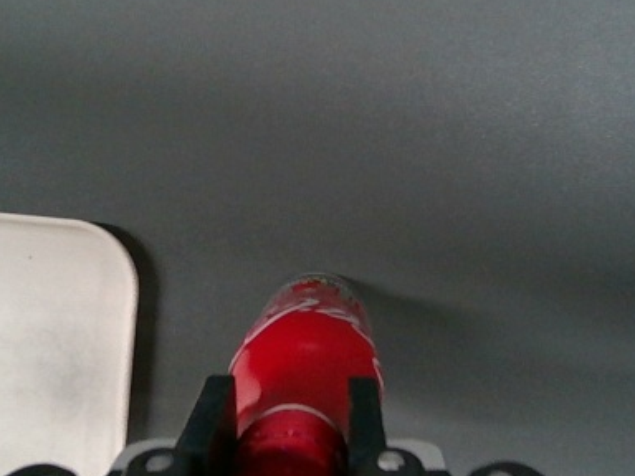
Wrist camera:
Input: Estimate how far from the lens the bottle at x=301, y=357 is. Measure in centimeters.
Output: It's about 18.7 centimeters away.
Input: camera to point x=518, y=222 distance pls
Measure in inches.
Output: Estimated at 12.3 inches.
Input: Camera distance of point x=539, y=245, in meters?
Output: Approximately 0.312 meters.
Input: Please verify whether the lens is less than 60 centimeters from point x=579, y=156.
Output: yes
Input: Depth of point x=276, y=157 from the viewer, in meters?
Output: Roughly 0.314 meters from the viewpoint.
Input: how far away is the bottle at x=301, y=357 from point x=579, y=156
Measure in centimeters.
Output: Best guess: 19.5 centimeters.
